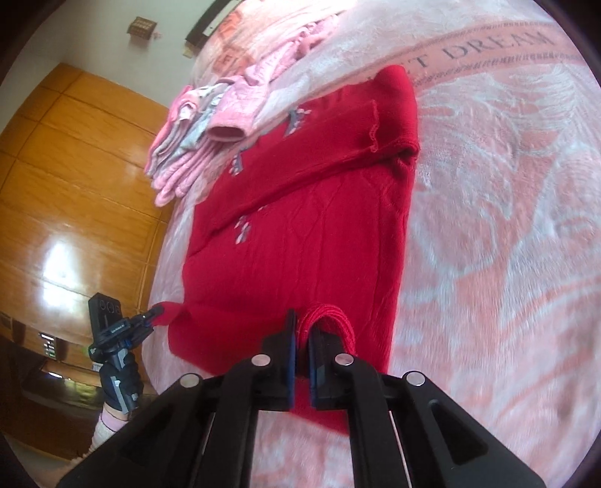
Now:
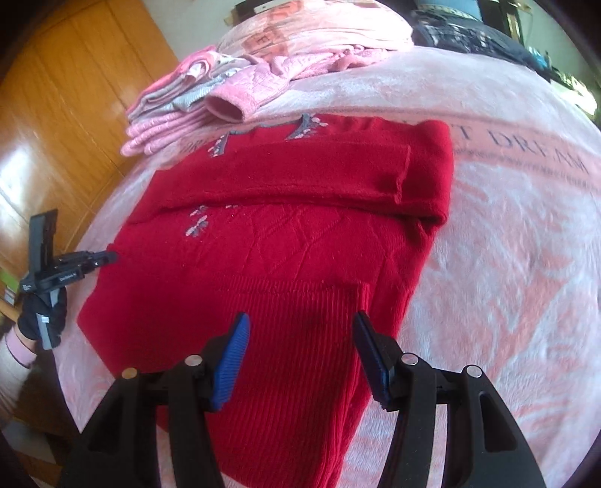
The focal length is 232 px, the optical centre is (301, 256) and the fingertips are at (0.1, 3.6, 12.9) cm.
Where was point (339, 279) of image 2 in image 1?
[351, 226]
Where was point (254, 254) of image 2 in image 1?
[288, 235]
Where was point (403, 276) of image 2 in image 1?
[396, 206]
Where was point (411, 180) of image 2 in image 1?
[381, 128]
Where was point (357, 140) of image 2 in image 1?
[335, 113]
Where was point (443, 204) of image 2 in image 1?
[410, 136]
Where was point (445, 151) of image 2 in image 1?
[403, 90]
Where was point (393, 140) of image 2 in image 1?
[361, 100]
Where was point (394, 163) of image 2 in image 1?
[366, 119]
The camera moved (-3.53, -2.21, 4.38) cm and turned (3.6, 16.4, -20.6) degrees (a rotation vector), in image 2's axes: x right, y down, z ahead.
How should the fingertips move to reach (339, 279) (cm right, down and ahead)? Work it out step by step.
In image 1: (351, 226)
Lens distortion: small
With the camera's turn undone = (351, 226) rotated by (-3.6, -16.4, 20.6) degrees = (290, 248)
Disparity in x = 290 - 339 = -49 px
Pixels from centre = 290 - 301 = -11 px
Depth = (focal length * move right - pixels from centre * move ahead) / disparity = (232 * (-3.53) - (-11) * 4.38) / (-49) = (-818.96 - (-48.18)) / (-49) = -770.78 / (-49) = 15.7 cm
Right of the camera = (x - centre x) * depth / focal length = (339 - 301) * 15.7 / 232 = 2.6 cm
Down from the camera = (y - centre y) * depth / focal length = (279 - 256) * 15.7 / 232 = 1.6 cm
From the fingertips = (right, down, depth) - fingertips = (2.6, 1.6, 15.7) - (0.1, 3.6, 12.9) = (2.5, -2.0, 2.8) cm
Between the fingers? no
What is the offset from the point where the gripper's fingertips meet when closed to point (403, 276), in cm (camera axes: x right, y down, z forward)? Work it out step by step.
In image 1: (396, 206)
Lens distortion: small
With the camera's turn undone = (396, 206) rotated by (-3.6, -16.4, 20.6) degrees = (333, 246)
Disparity in x = 333 - 403 = -70 px
Pixels from centre = 333 - 301 = 32 px
Depth = (focal length * move right - pixels from centre * move ahead) / disparity = (232 * (-3.53) - 32 * 4.38) / (-70) = (-818.96 - 140.16) / (-70) = -959.12 / (-70) = 13.7 cm
Right of the camera: about 6.5 cm
Down from the camera: about 1.3 cm
From the fingertips = (right, down, depth) - fingertips = (6.5, 1.3, 13.7) - (0.1, 3.6, 12.9) = (6.4, -2.3, 0.8) cm
Between the fingers? no
